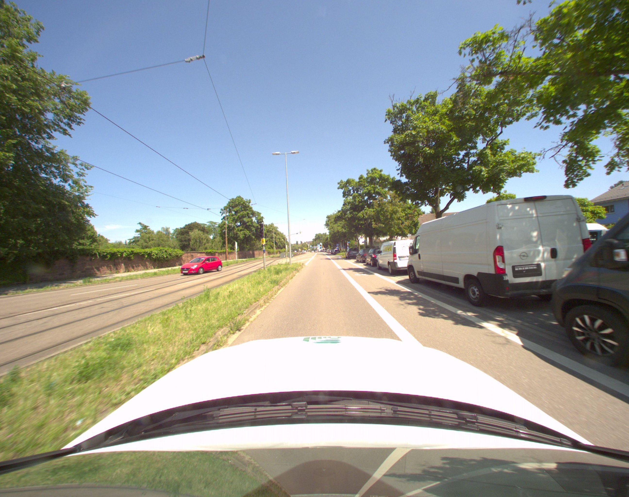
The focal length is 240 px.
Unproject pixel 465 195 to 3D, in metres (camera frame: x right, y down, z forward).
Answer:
(7.21, -2.47, 11.55)

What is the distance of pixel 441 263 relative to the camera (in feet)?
24.4

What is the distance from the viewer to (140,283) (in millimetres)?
14803

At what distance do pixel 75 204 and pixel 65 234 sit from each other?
2.31 m

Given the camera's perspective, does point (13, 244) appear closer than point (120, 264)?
Yes

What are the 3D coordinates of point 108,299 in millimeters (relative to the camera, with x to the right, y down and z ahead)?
(-8294, 2036, 9258)

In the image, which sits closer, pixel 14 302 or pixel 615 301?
pixel 615 301

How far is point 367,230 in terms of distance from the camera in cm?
3329

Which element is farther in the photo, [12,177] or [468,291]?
[12,177]

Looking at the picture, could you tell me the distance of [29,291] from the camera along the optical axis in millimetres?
12196

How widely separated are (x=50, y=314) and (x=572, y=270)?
40.5 ft

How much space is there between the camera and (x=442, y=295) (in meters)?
7.18

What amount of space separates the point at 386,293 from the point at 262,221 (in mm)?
58885

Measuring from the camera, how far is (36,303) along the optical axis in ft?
30.0

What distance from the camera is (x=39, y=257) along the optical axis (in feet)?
55.4

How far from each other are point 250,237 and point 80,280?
4405cm

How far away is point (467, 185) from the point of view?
457 inches

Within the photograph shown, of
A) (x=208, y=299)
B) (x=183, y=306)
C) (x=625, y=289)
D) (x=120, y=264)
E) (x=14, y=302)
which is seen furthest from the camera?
(x=120, y=264)

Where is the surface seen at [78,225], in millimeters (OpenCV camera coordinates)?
(-18122, -1609, 17752)

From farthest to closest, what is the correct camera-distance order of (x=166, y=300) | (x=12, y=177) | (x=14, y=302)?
(x=12, y=177)
(x=14, y=302)
(x=166, y=300)

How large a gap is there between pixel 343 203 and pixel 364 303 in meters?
25.9

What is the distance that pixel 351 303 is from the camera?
6.50 metres

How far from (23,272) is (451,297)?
1013 inches
